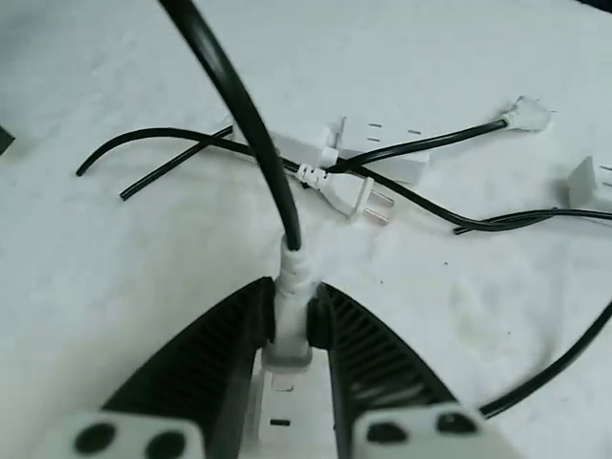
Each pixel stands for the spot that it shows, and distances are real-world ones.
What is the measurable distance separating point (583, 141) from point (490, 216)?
8.9 centimetres

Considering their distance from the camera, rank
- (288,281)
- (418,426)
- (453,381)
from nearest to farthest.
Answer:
(418,426)
(288,281)
(453,381)

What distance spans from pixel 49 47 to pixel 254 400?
294mm

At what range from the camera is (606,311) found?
0.20 m

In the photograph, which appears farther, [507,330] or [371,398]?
[507,330]

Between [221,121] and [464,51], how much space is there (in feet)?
0.58

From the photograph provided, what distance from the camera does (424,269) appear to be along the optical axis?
0.681 ft

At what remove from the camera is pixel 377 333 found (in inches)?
4.19

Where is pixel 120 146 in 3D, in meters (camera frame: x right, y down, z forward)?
(-0.105, -0.045, 0.254)

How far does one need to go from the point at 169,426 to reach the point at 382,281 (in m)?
0.14

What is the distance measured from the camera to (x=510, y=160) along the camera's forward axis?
0.814 feet

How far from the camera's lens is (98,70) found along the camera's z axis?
11.77 inches

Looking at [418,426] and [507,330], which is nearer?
[418,426]

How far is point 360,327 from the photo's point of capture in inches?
4.30

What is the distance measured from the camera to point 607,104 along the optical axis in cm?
27.7

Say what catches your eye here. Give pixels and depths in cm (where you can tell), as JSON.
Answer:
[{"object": "loose white plug", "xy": [359, 199], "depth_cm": 22.6}, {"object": "white outlet block", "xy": [278, 392], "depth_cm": 17.5}, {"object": "black cord", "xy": [240, 105]}, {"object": "white two-prong plug", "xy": [288, 319], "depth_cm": 12.6}]

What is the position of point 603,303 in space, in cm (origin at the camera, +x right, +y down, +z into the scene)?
(13.9, 3.7, 19.9)

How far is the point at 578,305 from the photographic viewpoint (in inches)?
7.83
